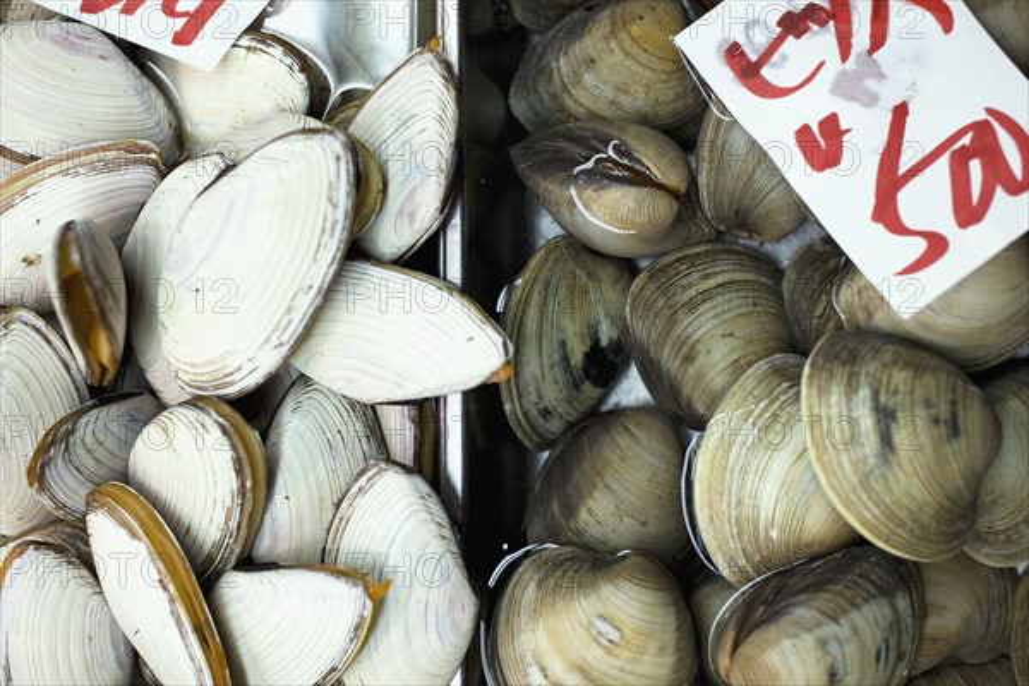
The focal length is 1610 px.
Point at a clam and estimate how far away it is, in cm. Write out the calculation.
Position in the image: (258, 261)
Edges: (189, 391), (326, 131)
Apparent size = √((326 − 189)² + (391 − 131)²) = 294 px
Real size ≈ 9.3 cm
Distance = focal length × real size / apparent size = 1610 × 9.3 / 294 = 50.9 cm
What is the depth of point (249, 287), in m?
0.508
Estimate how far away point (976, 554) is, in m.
0.504
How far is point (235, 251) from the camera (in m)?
0.511
